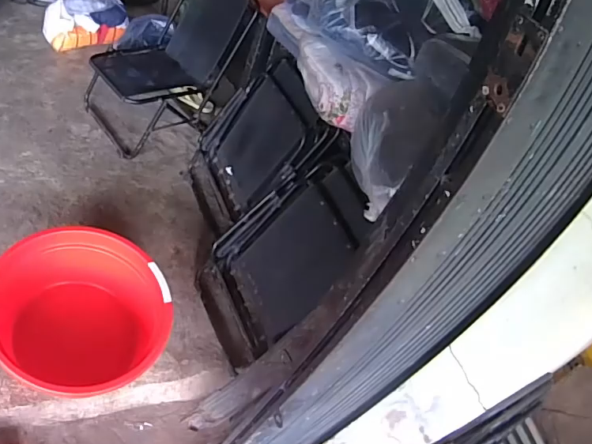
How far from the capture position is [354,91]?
1.249 m

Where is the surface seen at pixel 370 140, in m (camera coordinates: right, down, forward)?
(0.176, -0.184, 1.089)

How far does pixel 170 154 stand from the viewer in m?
1.919

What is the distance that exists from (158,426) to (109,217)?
73.5cm

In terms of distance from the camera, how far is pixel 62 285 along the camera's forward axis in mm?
1235

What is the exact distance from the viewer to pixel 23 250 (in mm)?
1202

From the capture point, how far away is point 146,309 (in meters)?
1.276

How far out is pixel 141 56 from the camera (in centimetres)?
199.3

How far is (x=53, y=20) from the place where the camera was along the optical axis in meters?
2.096

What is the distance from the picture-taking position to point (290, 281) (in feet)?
4.484

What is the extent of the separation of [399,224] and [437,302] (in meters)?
0.268

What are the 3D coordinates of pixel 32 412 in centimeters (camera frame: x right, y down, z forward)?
(-71.8, 53.6, 113.4)

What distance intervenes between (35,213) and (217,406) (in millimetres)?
924

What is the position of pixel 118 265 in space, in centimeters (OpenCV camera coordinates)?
(-49.3, 11.9, 128.3)

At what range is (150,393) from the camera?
132.0 centimetres
